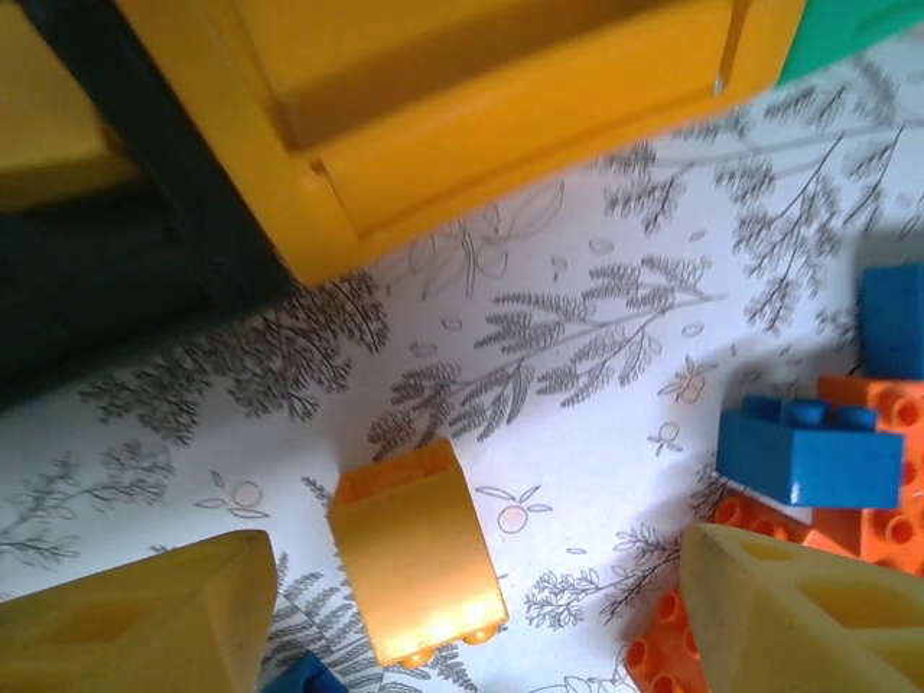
**For a grab at the centre of this view, which way would the grab be too far relative to the blue brick at 809,451, right or left?**
Left

**Suppose a camera move to centre the blue brick at 809,451 is too large. Which side of centre will the blue brick at 809,451 end up on, right or left?**
Left

**If the photo is revealed on screen with an upward wipe, which of the blue brick at 809,451 or the yellow-orange brick at 416,556 shows up first?**
The yellow-orange brick

